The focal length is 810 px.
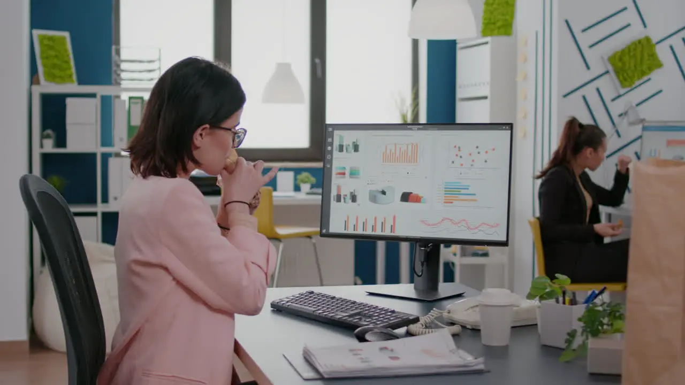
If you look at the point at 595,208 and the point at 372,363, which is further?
the point at 595,208

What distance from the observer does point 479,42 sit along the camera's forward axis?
5105mm

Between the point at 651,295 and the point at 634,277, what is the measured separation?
2 centimetres

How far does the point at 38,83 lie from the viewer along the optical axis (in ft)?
14.9

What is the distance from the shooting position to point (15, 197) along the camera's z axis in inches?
158

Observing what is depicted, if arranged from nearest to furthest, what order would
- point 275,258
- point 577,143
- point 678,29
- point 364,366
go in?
point 364,366 → point 275,258 → point 577,143 → point 678,29

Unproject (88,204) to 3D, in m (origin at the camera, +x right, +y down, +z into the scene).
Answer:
(-1.54, 0.07, 4.91)

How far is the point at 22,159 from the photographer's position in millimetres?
4031

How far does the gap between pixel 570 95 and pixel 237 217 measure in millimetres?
3374

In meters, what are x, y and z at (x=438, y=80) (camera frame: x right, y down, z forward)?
(0.66, -0.77, 5.58)

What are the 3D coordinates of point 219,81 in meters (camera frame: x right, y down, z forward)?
(-0.23, -0.21, 1.50)

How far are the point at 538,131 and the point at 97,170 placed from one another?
2.53 metres

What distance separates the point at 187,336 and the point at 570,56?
3625 mm

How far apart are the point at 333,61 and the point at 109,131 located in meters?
1.59

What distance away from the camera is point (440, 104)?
5598 millimetres

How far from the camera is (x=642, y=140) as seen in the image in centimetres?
436

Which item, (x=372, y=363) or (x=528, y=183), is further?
(x=528, y=183)

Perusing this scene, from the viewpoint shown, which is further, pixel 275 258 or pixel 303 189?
pixel 303 189

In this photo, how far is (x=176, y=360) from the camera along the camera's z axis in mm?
1401

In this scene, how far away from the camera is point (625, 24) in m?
4.59

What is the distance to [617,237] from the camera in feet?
15.0

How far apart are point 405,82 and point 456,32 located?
262 centimetres

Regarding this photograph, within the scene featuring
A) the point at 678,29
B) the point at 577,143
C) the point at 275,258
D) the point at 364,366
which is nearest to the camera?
the point at 364,366
